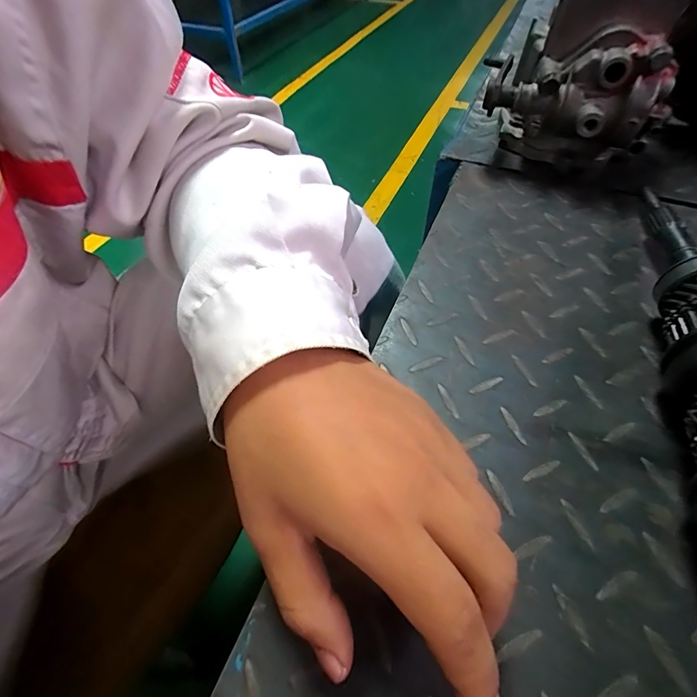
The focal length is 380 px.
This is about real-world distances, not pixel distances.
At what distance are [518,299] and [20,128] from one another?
313mm

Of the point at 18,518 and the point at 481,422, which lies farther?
the point at 18,518

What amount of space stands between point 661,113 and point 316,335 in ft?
1.232

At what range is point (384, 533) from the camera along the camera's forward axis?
0.393ft

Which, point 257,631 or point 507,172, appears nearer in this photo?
point 257,631

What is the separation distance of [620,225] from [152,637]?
1.909ft

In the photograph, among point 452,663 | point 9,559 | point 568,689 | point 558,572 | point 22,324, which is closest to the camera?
point 452,663

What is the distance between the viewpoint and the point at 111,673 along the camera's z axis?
1.201 feet

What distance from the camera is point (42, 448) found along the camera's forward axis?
260mm

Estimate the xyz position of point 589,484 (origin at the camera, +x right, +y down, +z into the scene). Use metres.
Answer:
(0.129, 0.072, 0.206)

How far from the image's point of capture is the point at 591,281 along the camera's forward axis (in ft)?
0.929

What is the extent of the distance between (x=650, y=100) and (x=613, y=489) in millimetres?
300

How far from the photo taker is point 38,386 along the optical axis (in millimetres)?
231

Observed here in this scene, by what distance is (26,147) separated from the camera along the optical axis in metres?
0.198

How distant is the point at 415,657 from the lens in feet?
0.555

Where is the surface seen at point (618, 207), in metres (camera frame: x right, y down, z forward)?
(0.236, -0.125, 0.326)

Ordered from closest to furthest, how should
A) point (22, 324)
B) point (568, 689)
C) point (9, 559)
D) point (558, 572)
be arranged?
point (568, 689) → point (558, 572) → point (22, 324) → point (9, 559)

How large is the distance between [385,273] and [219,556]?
382 millimetres

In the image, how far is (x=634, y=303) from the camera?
27.1 cm

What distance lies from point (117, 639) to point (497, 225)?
0.523 metres

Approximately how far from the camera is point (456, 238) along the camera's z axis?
314 millimetres

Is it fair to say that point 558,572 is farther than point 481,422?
No

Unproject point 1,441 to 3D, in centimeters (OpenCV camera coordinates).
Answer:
(-20.6, 5.4, 23.1)
